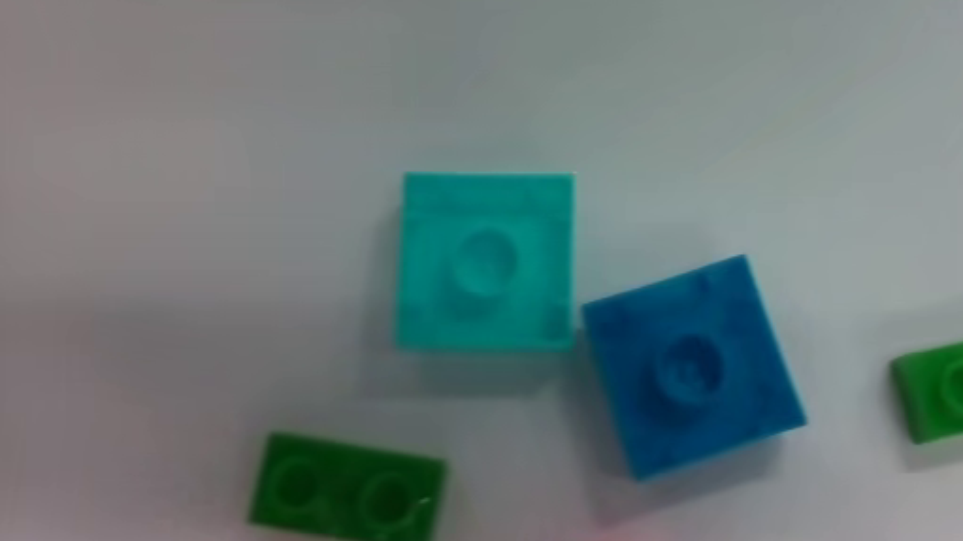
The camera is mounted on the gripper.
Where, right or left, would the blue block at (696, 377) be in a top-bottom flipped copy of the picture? right
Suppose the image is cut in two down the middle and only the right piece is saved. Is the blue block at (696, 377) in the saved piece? yes
